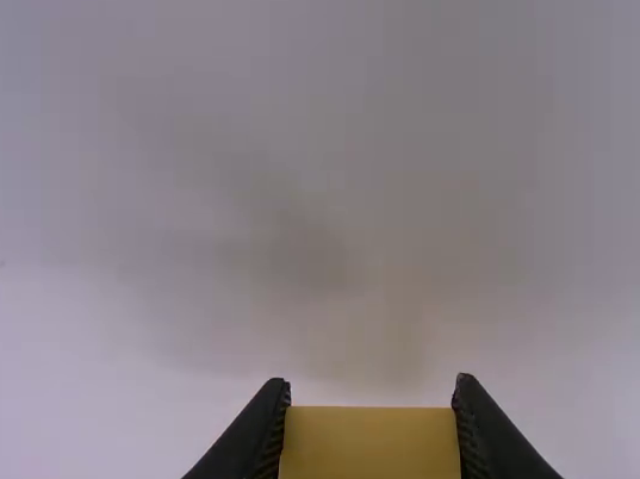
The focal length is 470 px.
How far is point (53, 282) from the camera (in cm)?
12.5
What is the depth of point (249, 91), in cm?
9.1
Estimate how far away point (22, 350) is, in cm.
14.3
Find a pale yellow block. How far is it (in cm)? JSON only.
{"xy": [349, 460], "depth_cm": 8.0}
